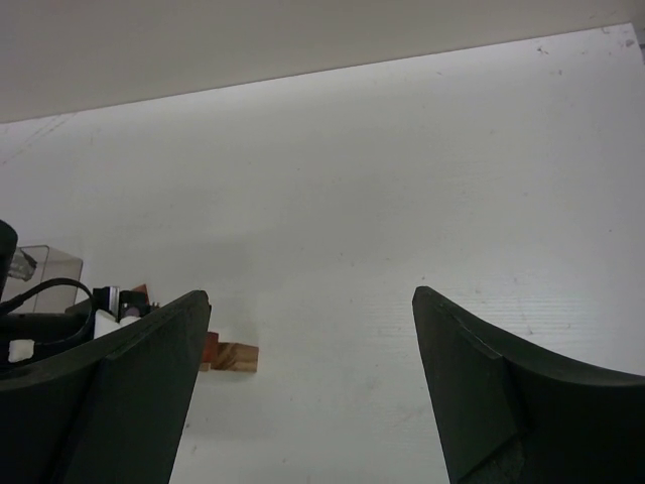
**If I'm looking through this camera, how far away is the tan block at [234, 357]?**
0.416 m

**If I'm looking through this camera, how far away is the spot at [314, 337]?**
0.466 m

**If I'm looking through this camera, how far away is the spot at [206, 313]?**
0.149 m

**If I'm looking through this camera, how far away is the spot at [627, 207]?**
0.435 m

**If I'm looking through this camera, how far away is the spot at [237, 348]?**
0.420 m

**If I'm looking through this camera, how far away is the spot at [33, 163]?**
0.666 m

